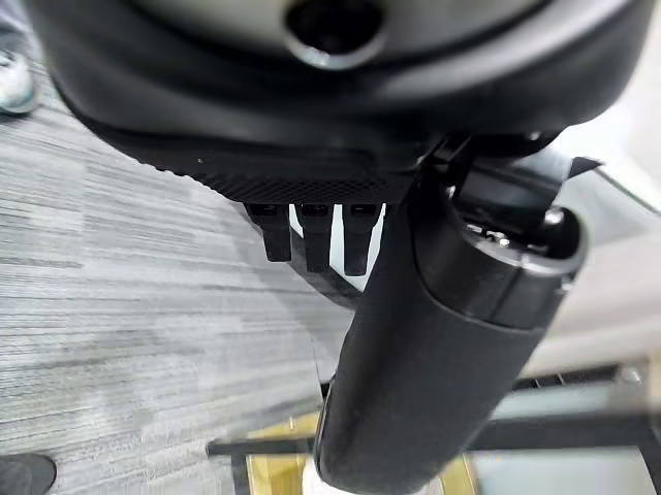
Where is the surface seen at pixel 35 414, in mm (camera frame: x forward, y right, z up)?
(464, -470, -232)

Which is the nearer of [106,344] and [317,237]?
[317,237]

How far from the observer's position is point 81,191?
606 mm

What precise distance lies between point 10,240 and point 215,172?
2.278ft

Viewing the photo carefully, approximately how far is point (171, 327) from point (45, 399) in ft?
0.679

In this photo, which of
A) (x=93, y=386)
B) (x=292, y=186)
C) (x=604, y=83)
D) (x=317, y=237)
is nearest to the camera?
(x=604, y=83)

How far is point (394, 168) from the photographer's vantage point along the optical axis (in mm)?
62

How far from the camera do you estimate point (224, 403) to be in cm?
63.9

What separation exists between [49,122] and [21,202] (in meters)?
0.188

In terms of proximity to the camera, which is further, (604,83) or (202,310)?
(202,310)

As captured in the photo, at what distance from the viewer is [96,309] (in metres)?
0.561

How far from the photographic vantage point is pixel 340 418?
8.2 cm

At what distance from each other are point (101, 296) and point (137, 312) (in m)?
0.066

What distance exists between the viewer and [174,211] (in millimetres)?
712

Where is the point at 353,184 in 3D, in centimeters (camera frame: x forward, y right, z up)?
(7.3, 0.2, 1.8)

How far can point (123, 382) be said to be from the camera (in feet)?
1.796

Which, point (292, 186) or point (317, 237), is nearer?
point (292, 186)

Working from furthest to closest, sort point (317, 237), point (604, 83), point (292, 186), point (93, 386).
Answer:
1. point (93, 386)
2. point (317, 237)
3. point (292, 186)
4. point (604, 83)

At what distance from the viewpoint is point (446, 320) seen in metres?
0.055

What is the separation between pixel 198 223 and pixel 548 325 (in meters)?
0.794

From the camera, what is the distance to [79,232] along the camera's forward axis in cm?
58.3

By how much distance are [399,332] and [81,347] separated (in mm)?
669

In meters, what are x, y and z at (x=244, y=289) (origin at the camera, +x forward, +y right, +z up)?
(0.758, -0.246, -0.068)
